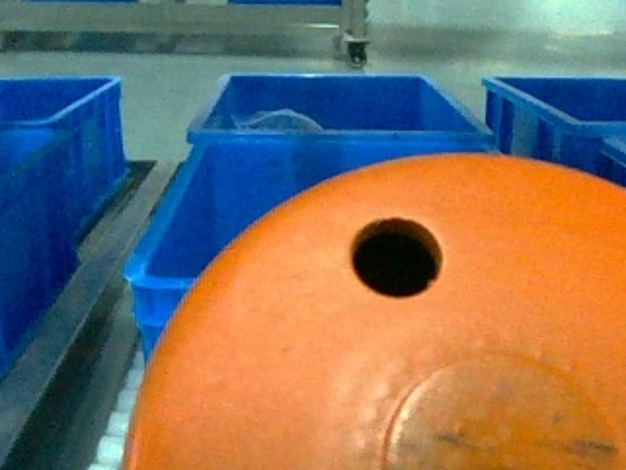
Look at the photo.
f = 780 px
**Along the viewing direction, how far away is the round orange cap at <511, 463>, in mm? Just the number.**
74

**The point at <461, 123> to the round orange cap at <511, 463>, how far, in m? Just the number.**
0.983

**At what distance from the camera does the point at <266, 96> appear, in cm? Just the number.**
133.7

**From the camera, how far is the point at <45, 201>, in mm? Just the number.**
820

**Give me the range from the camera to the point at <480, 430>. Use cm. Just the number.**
7.5

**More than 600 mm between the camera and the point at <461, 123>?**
Yes

